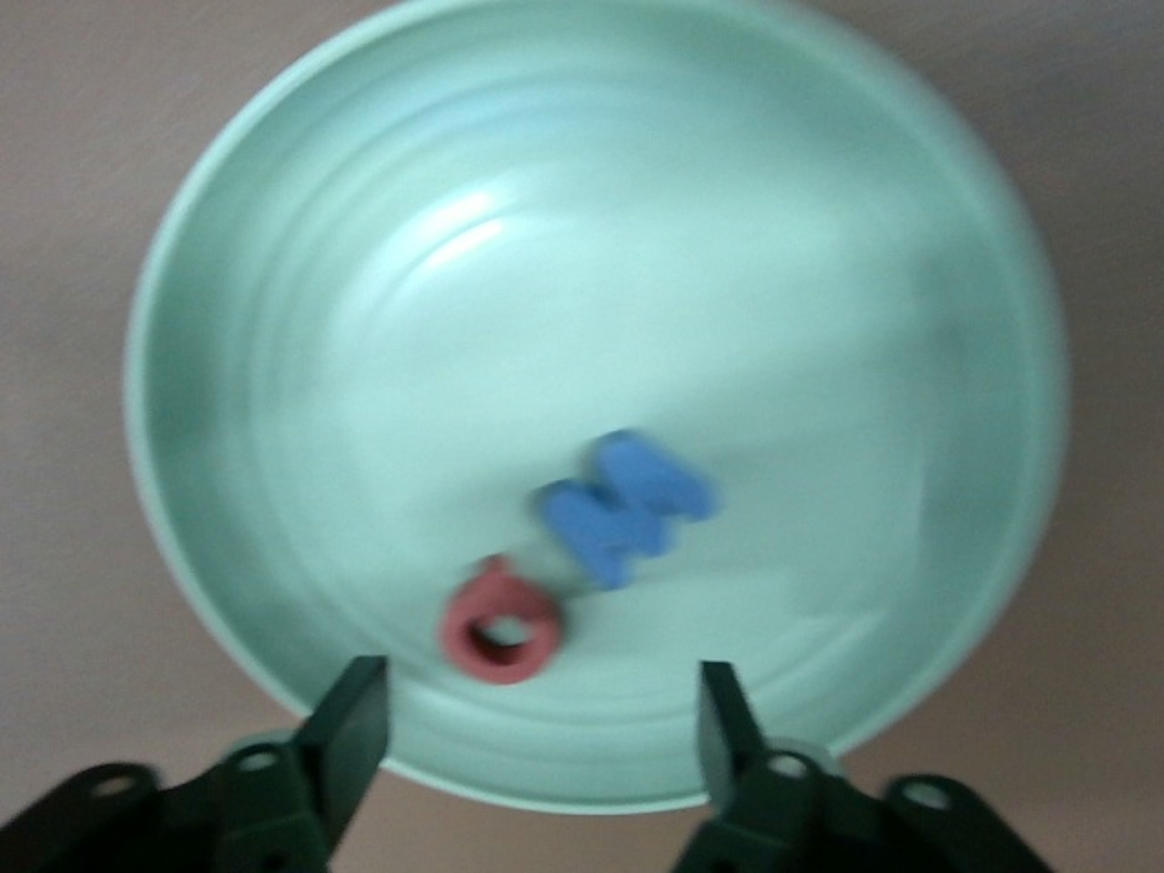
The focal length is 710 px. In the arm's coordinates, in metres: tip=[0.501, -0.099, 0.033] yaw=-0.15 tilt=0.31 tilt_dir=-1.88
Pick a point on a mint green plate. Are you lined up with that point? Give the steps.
Mint green plate: at (506, 231)
Going straight down, the gripper lands at: (554, 633)
Error right in the image: about -0.007 m
Error up in the image: about 0.105 m
Image right, in the arm's axes = (cos(yaw), sin(yaw)) = (cos(-0.15), sin(-0.15)) = (0.989, -0.149)
Image up, in the arm's axes = (-sin(yaw), cos(yaw)) = (0.149, 0.989)
Move = error right * image right + error up * image up = -0.007 * (0.989, -0.149) + 0.105 * (0.149, 0.989) = (0.009, 0.105) m
Target = tip + move = (0.501, -0.099) + (0.009, 0.105) = (0.510, 0.006) m
Distance to move = sqrt(0.009^2 + 0.105^2) = 0.105 m
Lined up (within 0.02 m)? 0.105 >= 0.02, so no
